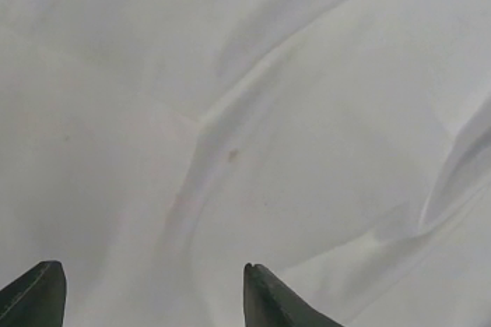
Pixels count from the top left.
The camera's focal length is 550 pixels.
Q: In this image, how far are the gripper's fingertips from the white cloth at (328, 63)? (Unit: centimeters) Round it. Number only.
A: 14
